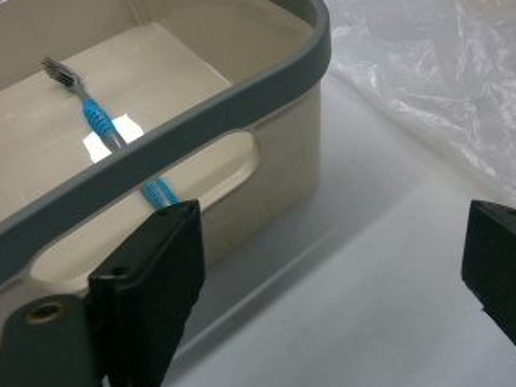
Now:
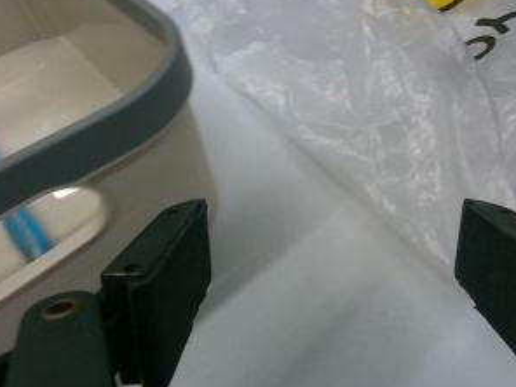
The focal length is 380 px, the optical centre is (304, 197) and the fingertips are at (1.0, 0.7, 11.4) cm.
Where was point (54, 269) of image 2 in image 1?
[209, 209]
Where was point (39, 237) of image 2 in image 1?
[167, 192]
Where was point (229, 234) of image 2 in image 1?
[331, 195]
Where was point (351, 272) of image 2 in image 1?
[453, 228]
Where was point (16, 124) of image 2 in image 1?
[126, 98]
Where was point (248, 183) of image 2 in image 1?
[346, 151]
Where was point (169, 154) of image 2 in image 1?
[305, 114]
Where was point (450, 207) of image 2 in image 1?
out of view
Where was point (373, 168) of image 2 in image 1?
[469, 136]
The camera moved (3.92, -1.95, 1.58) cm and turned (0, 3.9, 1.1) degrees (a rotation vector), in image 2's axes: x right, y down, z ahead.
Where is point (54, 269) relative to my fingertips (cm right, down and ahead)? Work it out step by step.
Same point in image 1: (209, 209)
Lens distortion: small
Corrected for the turn = (209, 209) rotated by (0, -3.9, -1.1) degrees = (181, 211)
Disparity in x = 181 - 54 = 127 px
Pixels from centre = 181 - 304 = -123 px
Depth = (focal length * move right - pixels from centre * move ahead) / disparity = (380 * 3.92 - (-123) * 1.58) / 127 = (1489.6 - (-194.34)) / 127 = 1683.94 / 127 = 13.3 cm
Right of the camera = (x - centre x) * depth / focal length = (54 - 304) * 13.3 / 380 = -8.8 cm
Down from the camera = (y - centre y) * depth / focal length = (269 - 197) * 13.3 / 380 = 2.5 cm
From the fingertips = (right, down, depth) - fingertips = (-8.8, 2.5, 13.3) - (1.0, 0.7, 11.4) = (-9.8, 1.8, 1.9) cm
Is that point where the fingertips would close? no
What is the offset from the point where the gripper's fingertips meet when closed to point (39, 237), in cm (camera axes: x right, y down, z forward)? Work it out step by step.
Same point in image 1: (167, 192)
Lens distortion: small
Corrected for the turn = (167, 192) rotated by (0, -3.9, -1.1) degrees = (137, 195)
Disparity in x = 137 - 39 = 98 px
Pixels from centre = 137 - 304 = -167 px
Depth = (focal length * move right - pixels from centre * move ahead) / disparity = (380 * 3.92 - (-167) * 1.58) / 98 = (1489.6 - (-263.86)) / 98 = 1753.46 / 98 = 17.9 cm
Right of the camera ~ -12.7 cm
Down from the camera ~ 1.9 cm
From the fingertips = (right, down, depth) - fingertips = (-12.7, 1.9, 17.9) - (1.0, 0.7, 11.4) = (-13.7, 1.2, 6.5) cm
Is that point where the fingertips would close? no
